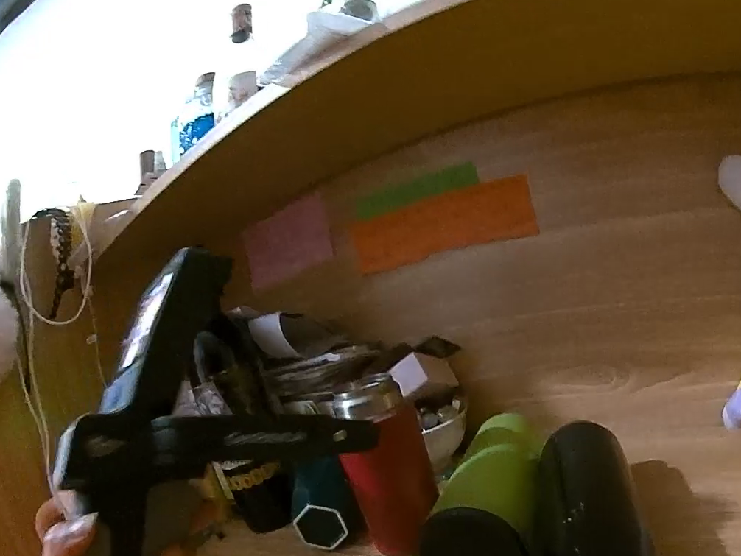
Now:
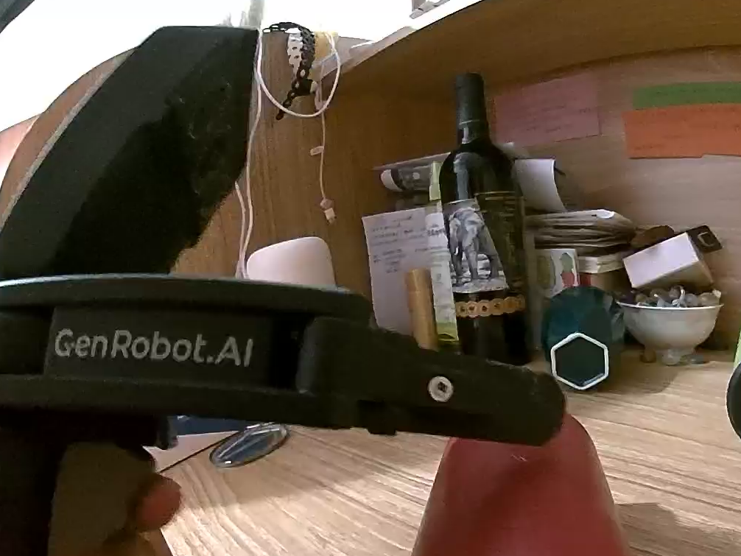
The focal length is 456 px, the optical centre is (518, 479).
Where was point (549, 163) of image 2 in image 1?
[275, 318]
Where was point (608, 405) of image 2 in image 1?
out of view
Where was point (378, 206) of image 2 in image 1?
hidden
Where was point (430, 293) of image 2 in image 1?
hidden
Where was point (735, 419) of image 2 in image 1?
out of view
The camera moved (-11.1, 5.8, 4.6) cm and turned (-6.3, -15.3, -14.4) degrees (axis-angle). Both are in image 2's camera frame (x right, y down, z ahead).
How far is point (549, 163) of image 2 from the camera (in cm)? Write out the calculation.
In image 1: (275, 318)
Lens distortion: too large to triangulate
Depth ≈ 35.6 cm
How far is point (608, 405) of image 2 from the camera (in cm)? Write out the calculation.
In image 1: out of view, so can't triangulate
Depth ≈ 32.4 cm
